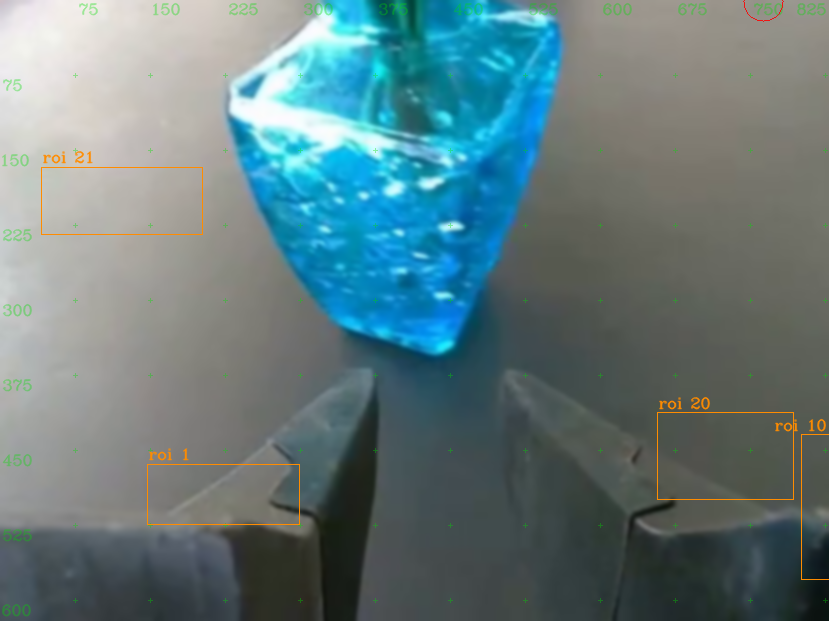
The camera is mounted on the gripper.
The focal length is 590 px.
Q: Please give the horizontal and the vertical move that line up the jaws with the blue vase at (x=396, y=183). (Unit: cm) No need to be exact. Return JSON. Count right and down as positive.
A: {"right_cm": -1, "down_cm": -3}
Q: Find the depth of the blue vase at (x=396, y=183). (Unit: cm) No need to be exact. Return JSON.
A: {"value_cm": 13}
